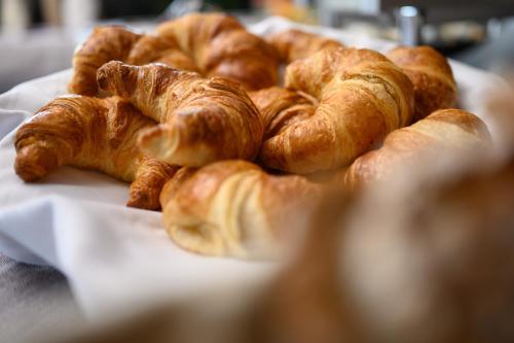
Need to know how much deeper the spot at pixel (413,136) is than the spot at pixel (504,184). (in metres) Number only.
0.191
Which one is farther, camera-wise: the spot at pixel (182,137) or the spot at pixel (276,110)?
spot at pixel (276,110)
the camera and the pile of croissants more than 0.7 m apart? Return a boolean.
false
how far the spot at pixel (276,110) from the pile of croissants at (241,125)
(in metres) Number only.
0.102
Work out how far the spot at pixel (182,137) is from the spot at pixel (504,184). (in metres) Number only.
0.216
